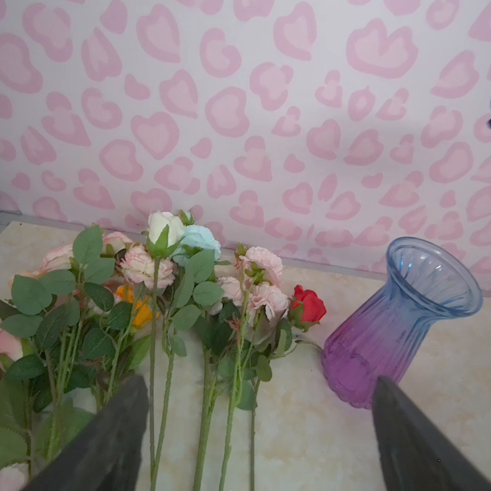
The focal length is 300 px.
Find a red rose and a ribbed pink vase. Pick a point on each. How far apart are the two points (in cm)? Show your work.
Red rose: pixel (315, 307), depth ≈ 48.2 cm
Ribbed pink vase: pixel (432, 277), depth ≈ 35.5 cm
Offset across the image ≈ 13.2 cm
Depth offset = 48.2 − 35.5 = 12.7 cm
Distance = √(offset across the image² + depth offset²) = √(13.2² + 12.7²) = 18.3 cm
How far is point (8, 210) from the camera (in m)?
0.563
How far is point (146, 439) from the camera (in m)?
0.346
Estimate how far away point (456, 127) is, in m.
0.484
